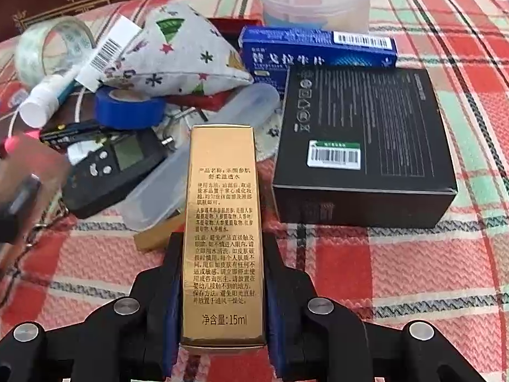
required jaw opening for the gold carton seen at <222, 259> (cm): 2.3
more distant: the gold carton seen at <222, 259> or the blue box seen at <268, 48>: blue box
